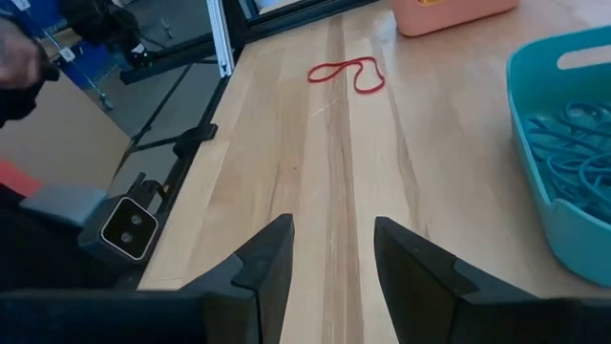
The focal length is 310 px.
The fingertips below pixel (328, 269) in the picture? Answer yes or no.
No.

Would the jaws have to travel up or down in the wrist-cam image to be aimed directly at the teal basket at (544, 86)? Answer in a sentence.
Going by the hand-eye camera, the hand must shift toward the teal basket at (544, 86) up.

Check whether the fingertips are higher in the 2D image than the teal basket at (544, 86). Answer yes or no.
No.

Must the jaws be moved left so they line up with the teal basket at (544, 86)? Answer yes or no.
No

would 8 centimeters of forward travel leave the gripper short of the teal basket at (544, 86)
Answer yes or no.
Yes

